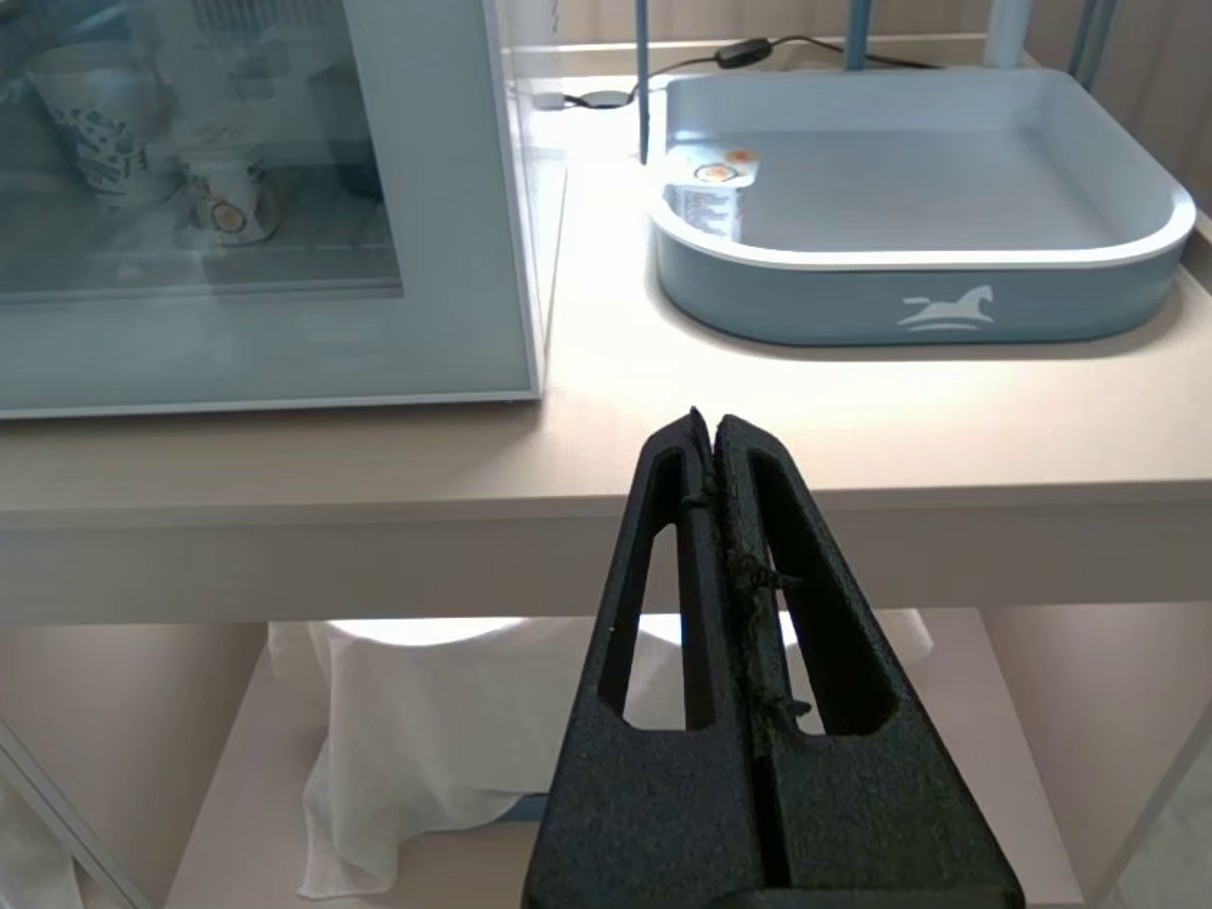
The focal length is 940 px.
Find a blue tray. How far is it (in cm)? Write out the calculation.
Position in the image: (933, 287)
Endpoints: (648, 212), (1191, 201)
Apparent size = sqrt((1191 - 648)**2 + (212 - 201)**2) = 543 px
Actual size ~ 33.5 cm
Distance from the camera = focal length * actual size / apparent size = 940 * 33.5 / 543 = 58.0 cm
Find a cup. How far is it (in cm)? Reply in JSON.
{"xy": [710, 188], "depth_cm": 60.0}
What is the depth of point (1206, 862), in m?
1.242
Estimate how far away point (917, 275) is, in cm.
53.4
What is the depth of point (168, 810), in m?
0.830
